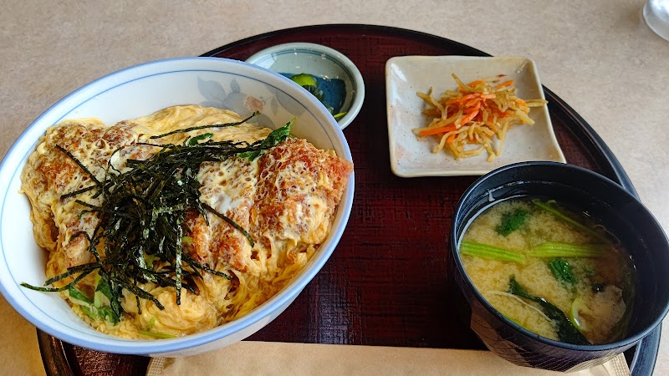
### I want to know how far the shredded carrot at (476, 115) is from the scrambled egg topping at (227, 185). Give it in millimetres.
Just about 203 mm.

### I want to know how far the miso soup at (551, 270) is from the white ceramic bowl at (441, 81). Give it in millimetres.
Just about 185 mm.

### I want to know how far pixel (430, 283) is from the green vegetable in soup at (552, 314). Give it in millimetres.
Just about 66 mm.

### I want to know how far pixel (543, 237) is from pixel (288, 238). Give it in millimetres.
Just about 128 mm.

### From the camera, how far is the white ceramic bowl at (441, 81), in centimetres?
46.5 cm from the camera.

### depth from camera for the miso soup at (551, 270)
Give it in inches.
It's roughly 12.6 in from the lens.

